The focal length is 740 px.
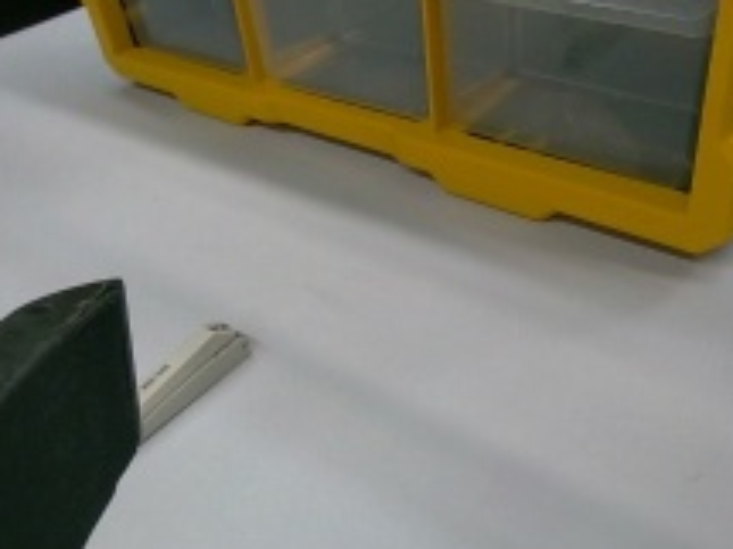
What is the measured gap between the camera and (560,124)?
294 millimetres

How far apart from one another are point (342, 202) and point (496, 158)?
0.247 feet

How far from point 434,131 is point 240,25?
12.6 centimetres

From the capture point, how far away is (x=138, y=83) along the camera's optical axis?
0.490m

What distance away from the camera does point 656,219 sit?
271mm

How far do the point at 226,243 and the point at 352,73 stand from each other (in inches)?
4.11

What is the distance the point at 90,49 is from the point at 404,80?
318mm

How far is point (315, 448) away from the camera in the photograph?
233mm

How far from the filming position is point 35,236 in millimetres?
357

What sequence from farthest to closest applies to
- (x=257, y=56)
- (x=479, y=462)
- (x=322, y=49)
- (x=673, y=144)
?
(x=257, y=56)
(x=322, y=49)
(x=673, y=144)
(x=479, y=462)

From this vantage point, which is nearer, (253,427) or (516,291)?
(253,427)

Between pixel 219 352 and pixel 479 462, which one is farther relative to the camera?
pixel 219 352

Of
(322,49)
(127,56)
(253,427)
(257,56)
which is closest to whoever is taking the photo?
(253,427)

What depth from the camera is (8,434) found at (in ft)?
0.232

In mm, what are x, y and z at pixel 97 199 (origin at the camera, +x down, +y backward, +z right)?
(-38, -376, -133)

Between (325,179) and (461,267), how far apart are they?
100 mm

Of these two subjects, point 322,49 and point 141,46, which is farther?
point 141,46

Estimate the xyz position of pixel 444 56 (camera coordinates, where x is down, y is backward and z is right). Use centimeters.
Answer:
(-9.4, -31.5, 3.4)

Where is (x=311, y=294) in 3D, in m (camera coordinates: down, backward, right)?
(0.008, -0.293, -0.021)

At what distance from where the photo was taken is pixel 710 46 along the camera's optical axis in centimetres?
23.4

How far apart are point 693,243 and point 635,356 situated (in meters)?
0.054

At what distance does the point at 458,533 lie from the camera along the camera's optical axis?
0.202m

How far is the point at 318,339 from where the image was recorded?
10.73 inches
